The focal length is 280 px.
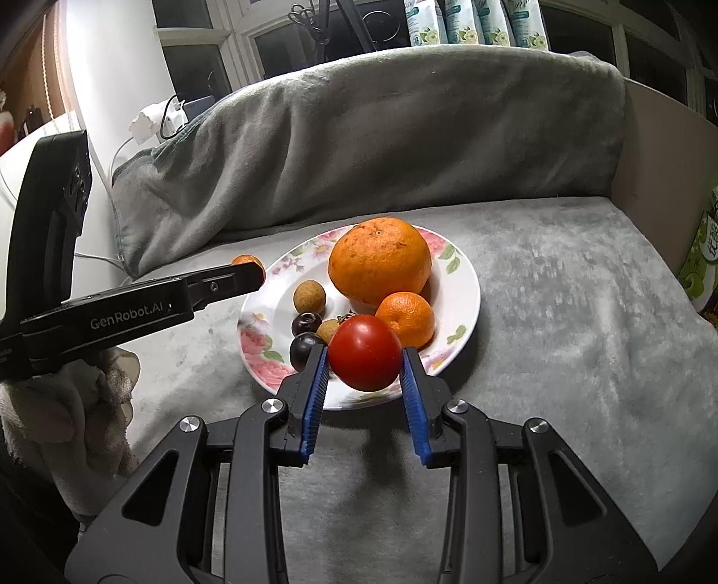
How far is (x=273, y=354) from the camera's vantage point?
18.1 centimetres

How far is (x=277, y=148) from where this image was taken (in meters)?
0.283

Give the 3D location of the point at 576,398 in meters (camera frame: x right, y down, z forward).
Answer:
(0.128, 0.068, 0.117)

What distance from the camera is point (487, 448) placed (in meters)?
0.056

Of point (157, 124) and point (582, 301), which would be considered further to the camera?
point (157, 124)

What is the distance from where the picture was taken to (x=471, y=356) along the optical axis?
16.4 centimetres

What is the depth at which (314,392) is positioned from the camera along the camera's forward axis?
87mm

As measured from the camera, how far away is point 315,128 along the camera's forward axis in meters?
0.263

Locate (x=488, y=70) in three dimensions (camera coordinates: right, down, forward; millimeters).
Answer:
(133, -222, 200)

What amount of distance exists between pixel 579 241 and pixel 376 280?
0.710 ft

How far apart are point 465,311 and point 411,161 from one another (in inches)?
7.83

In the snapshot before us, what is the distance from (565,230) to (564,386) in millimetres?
182

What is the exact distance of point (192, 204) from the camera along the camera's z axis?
345mm

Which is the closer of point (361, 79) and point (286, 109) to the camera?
point (361, 79)

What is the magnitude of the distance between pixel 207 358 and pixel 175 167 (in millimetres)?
262

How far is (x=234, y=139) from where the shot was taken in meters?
0.288

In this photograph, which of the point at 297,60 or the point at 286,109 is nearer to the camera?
the point at 286,109

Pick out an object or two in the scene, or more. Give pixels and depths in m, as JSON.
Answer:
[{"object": "red tomato", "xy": [365, 352], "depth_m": 0.103}, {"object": "tan longan", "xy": [310, 296], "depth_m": 0.210}, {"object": "grey-covered cushion", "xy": [382, 134], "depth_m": 0.266}]
